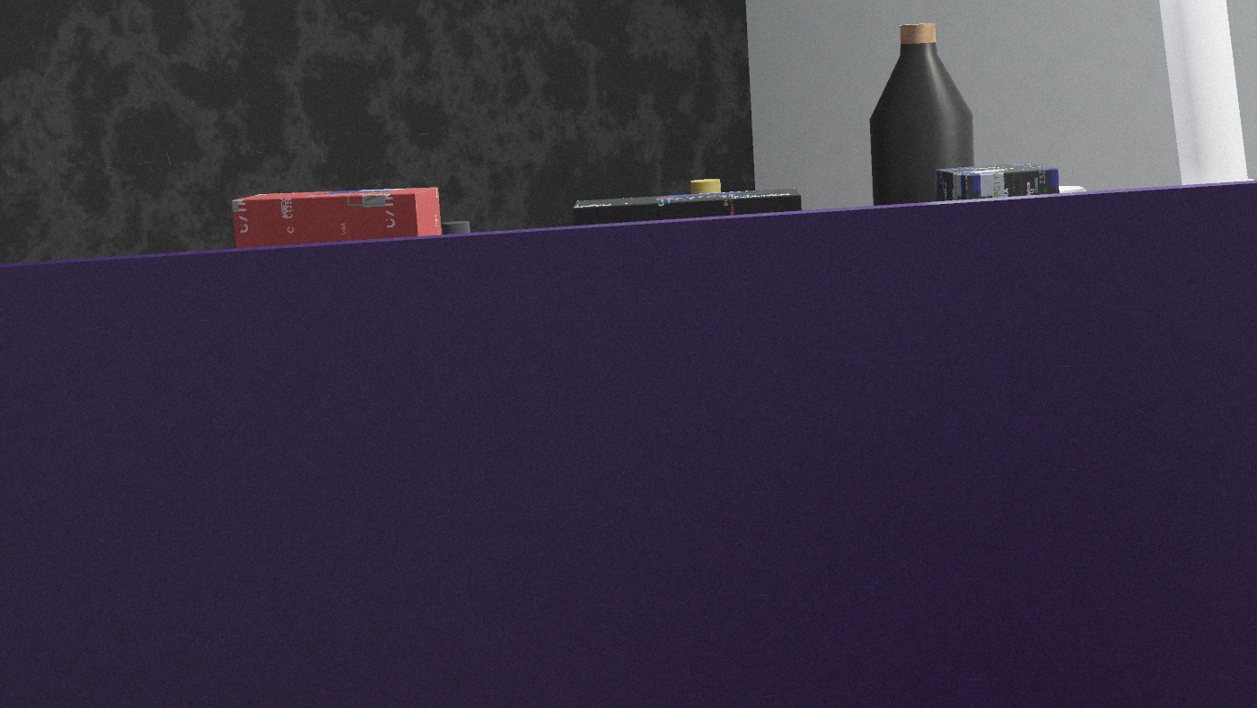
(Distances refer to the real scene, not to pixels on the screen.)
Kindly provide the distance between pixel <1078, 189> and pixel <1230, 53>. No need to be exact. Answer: around 0.3m
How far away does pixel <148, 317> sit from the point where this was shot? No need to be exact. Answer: around 1.4m
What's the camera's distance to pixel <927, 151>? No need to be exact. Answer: around 1.8m
